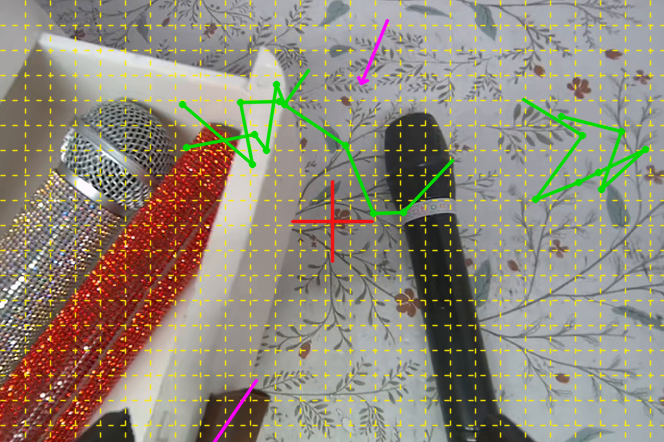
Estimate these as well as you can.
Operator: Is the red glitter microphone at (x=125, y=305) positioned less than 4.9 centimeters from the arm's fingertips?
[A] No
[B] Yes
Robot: [A]
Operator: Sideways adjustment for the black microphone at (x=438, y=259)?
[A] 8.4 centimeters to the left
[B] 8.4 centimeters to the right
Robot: [B]
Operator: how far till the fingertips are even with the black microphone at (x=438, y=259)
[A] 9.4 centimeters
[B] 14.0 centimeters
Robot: [B]
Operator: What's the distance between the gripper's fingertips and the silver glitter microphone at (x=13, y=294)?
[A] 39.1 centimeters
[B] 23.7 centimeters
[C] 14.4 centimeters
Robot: [C]
